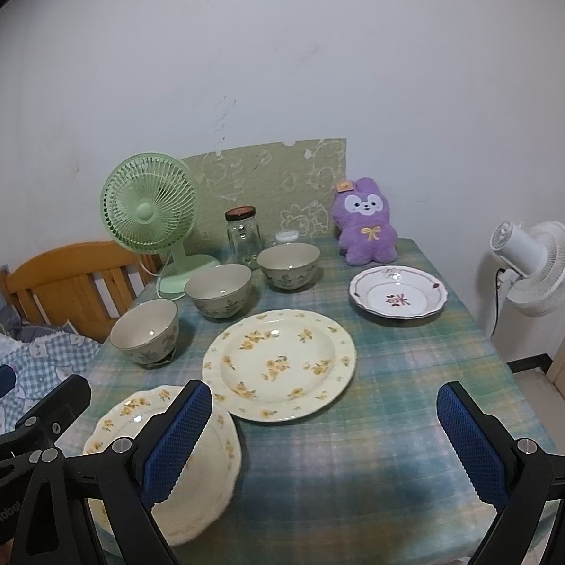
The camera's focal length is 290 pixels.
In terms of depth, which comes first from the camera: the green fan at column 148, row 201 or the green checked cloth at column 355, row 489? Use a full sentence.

Of the green fan at column 148, row 201 and the green checked cloth at column 355, row 489, nearest the camera position is the green checked cloth.

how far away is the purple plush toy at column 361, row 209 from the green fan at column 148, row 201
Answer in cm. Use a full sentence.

The straight-line distance between the green fan at column 148, row 201 and the purple plush toy at column 361, row 209 is 45.1 cm.

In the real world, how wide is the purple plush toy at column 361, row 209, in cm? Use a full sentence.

The real width of the purple plush toy at column 361, row 209 is roughly 11.8 cm.

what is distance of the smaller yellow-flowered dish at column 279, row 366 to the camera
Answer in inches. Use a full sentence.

From the viewpoint of this photo, the smaller yellow-flowered dish at column 279, row 366 is 15.6 in away.

